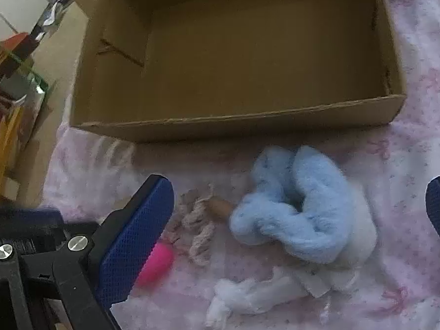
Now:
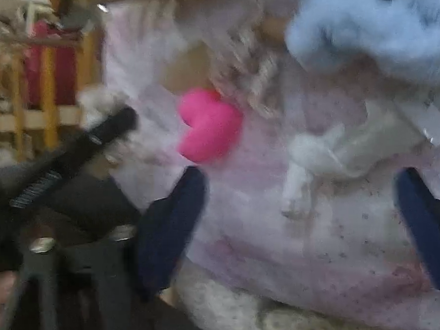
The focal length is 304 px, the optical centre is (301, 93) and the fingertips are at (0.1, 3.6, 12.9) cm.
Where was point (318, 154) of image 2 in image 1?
[235, 294]
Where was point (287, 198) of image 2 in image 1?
[210, 319]
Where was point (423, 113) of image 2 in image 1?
[309, 278]
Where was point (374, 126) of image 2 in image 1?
[276, 282]
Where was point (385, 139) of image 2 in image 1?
[282, 291]
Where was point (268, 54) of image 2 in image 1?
[209, 222]
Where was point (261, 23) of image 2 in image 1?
[209, 200]
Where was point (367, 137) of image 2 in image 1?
[270, 288]
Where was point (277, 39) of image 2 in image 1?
[216, 213]
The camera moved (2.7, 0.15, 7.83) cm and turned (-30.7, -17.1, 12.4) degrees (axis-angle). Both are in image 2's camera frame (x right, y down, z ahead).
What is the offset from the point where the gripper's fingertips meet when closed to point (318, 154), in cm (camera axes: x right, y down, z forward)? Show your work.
Match in image 1: (235, 294)
Lens distortion: too large to triangulate
Depth ≈ 14.6 cm
Right of the camera = (x - centre x) × depth / focal length = (318 - 301) × 14.6 / 304 = 0.8 cm
Down from the camera = (y - centre y) × depth / focal length = (154 - 93) × 14.6 / 304 = 2.9 cm
From the fingertips = (right, down, depth) - fingertips = (0.8, 2.9, 14.6) - (0.1, 3.6, 12.9) = (0.7, -0.7, 1.7) cm
Is that point where the fingertips would close? no
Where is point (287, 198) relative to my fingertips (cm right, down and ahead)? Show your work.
Match in image 1: (210, 319)
Lens distortion: too large to triangulate
Depth ≈ 14.4 cm
Right of the camera ≈ -0.7 cm
Down from the camera ≈ 5.2 cm
From the fingertips = (right, down, depth) - fingertips = (-0.7, 5.2, 14.4) - (0.1, 3.6, 12.9) = (-0.8, 1.6, 1.5) cm
Is that point where the fingertips would close? no
